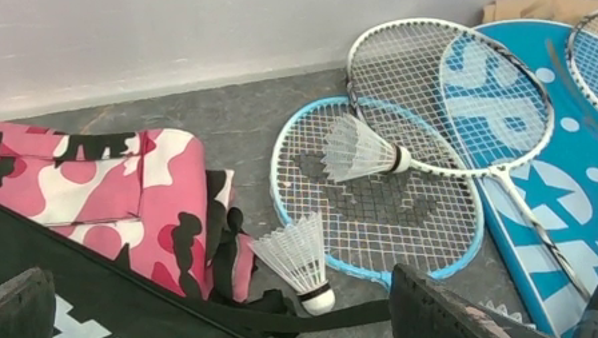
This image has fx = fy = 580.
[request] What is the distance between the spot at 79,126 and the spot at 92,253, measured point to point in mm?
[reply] 201
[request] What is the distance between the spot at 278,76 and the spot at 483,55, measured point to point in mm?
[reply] 238
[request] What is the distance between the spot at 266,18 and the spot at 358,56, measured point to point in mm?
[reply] 119
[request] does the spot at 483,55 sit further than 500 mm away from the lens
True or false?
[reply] True.
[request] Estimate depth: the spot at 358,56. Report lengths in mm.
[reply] 687
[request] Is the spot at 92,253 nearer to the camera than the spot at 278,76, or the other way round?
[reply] spot at 92,253
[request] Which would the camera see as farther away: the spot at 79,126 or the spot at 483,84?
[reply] spot at 483,84
